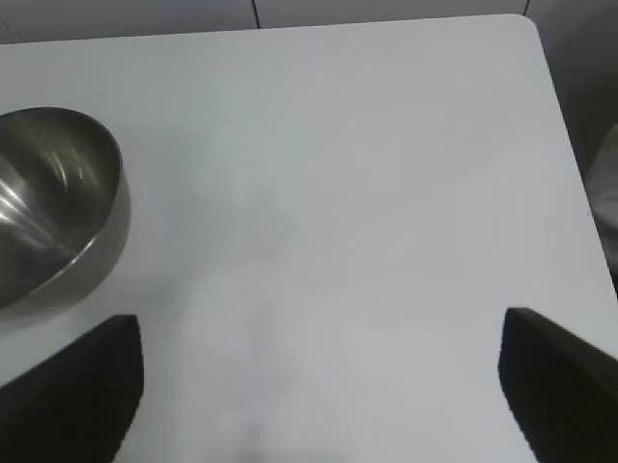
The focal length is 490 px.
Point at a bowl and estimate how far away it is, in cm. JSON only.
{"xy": [65, 211], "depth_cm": 48.5}
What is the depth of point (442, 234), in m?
0.457
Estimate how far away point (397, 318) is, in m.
0.413
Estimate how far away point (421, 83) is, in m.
0.566
